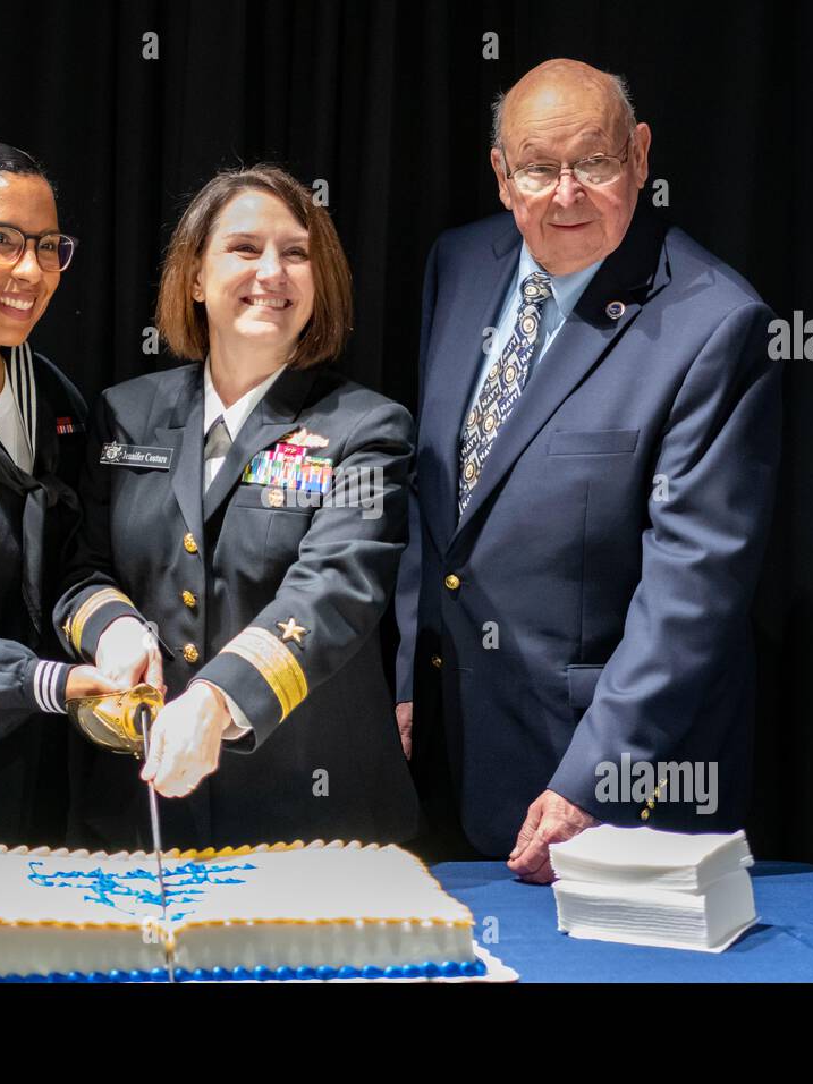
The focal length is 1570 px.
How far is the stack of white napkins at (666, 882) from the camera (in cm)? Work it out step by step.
Edge pixels: (551, 886), (754, 894)
Actual size ≈ 27.0 cm
Size in the image = √((754 - 551)² + (894 - 886)²) = 203 px
Distance from the camera = focal length · actual size / size in the image = 1570 · 27.0 / 203 = 208.8 cm
